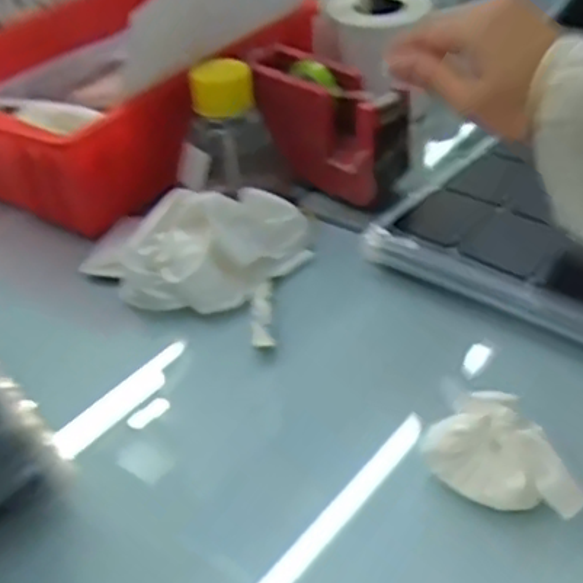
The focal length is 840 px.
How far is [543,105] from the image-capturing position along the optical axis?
0.42 m

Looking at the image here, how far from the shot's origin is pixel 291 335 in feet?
4.36

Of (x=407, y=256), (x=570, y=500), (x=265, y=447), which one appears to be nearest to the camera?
(x=570, y=500)

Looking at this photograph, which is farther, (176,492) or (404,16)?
(176,492)

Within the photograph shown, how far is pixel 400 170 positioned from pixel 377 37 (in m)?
0.12

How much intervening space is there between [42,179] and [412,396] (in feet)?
2.70

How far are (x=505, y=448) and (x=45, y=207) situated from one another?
1.254 feet

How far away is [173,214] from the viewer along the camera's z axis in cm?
56.7

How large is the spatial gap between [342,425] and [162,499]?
0.35 meters

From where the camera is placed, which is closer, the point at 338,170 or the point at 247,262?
the point at 247,262

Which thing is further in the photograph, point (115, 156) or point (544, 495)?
point (115, 156)

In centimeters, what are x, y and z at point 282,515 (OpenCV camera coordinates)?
(-1.5, 38.9, 144.8)

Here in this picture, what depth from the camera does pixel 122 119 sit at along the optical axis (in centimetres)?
57.9

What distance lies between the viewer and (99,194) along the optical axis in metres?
0.60

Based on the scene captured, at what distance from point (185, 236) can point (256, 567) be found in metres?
1.04

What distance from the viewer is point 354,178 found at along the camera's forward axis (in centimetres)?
60.3

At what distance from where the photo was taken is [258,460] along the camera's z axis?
1433 mm

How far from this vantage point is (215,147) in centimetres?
61.4

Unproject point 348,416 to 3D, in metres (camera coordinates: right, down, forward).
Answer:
(0.092, 0.204, 1.364)

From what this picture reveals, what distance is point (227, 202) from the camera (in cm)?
56.1

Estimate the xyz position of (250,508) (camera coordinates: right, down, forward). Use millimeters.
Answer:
(-71, 378, 1455)

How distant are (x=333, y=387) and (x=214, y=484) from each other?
0.29 metres

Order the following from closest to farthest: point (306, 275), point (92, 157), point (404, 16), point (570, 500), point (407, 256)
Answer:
point (570, 500)
point (407, 256)
point (92, 157)
point (404, 16)
point (306, 275)
